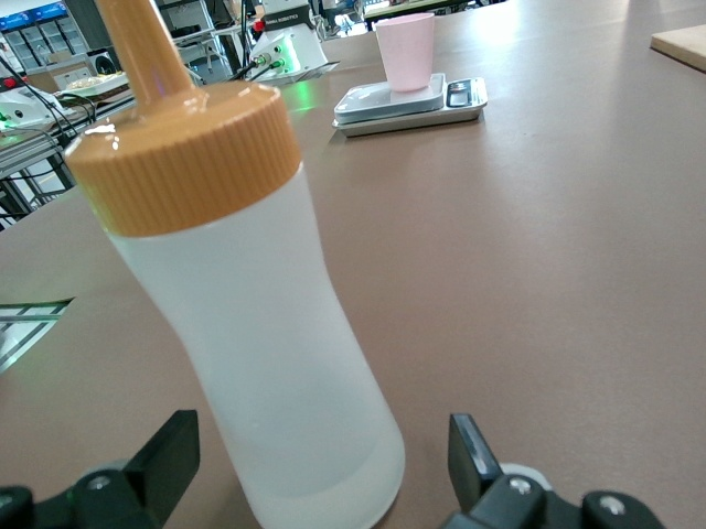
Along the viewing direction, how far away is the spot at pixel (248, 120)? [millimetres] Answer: It's roughly 88 mm from the lens.
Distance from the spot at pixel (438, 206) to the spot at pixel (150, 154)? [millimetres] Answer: roughly 309 mm
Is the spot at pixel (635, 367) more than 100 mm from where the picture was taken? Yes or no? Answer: Yes
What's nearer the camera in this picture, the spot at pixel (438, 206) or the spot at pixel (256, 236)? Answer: the spot at pixel (256, 236)
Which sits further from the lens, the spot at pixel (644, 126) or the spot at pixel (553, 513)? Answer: The spot at pixel (644, 126) is more distant.
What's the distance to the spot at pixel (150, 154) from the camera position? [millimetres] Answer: The spot at pixel (150, 154) sits about 81 mm away.
